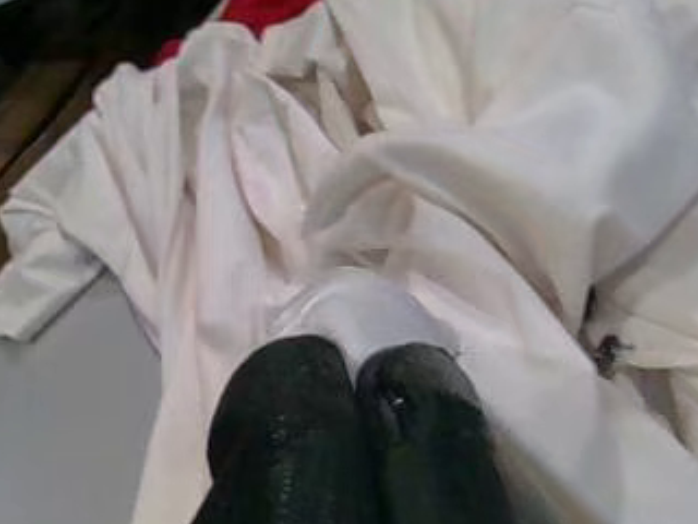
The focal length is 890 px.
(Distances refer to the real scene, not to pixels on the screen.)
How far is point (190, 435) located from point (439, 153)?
0.512ft

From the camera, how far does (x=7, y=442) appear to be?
450 mm

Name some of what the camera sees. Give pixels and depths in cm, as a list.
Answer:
- pinched cloth [365,322]: 10.5 cm

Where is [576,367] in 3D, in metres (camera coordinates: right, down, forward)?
(0.056, 0.027, 0.221)

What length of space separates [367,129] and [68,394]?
0.214 m

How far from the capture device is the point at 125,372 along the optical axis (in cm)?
43.2

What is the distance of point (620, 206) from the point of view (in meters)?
0.238

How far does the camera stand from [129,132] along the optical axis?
49.9 centimetres

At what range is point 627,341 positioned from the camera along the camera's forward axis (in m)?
0.250

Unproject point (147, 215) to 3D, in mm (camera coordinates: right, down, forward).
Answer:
(-107, -24, 453)

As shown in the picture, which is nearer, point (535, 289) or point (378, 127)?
point (535, 289)

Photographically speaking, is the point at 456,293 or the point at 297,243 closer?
the point at 456,293

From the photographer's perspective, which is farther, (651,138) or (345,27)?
(345,27)

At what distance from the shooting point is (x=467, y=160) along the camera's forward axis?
0.261 metres

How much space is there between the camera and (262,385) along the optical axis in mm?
80

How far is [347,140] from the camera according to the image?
36.9cm

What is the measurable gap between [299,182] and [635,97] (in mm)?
149

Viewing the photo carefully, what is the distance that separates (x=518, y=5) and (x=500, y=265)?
0.435 feet
